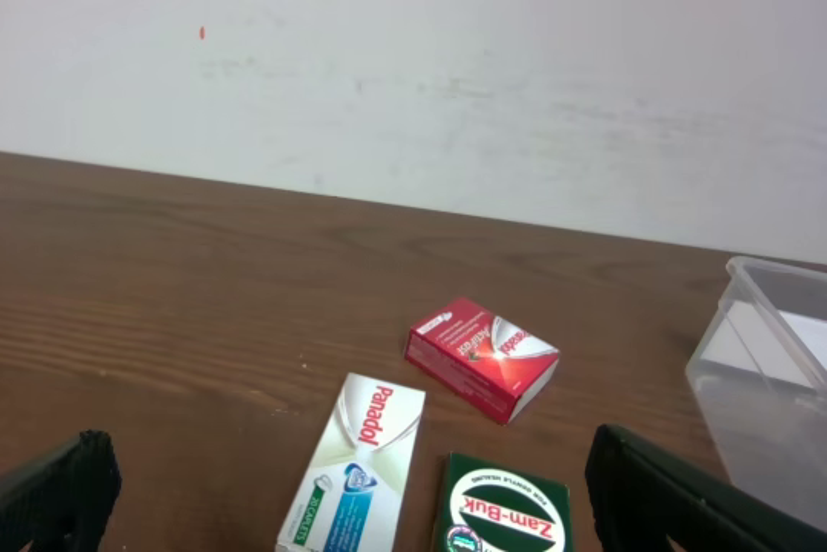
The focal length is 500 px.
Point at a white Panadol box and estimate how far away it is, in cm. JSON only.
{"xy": [342, 520], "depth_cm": 23.1}
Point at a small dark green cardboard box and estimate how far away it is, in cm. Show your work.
Location: (501, 505)
Opposite edges: (440, 502), (568, 502)
Size in the image = 568 − 440 = 128 px
Physical size ≈ 6.7 cm
Distance from the camera = focal length × physical size / size in the image = 500 × 6.7 / 128 = 26.2 cm
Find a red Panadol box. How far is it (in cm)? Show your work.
Location: (478, 353)
Opposite edges: (429, 318), (536, 392)
Size in the image = √((536 − 429)² + (392 − 318)²) = 130 px
Physical size ≈ 8.8 cm
Distance from the camera = focal length × physical size / size in the image = 500 × 8.8 / 130 = 33.8 cm
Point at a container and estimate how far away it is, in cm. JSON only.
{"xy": [757, 376], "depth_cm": 29.9}
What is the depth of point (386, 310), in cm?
42.4
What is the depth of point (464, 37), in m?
0.507
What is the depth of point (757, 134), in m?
0.533
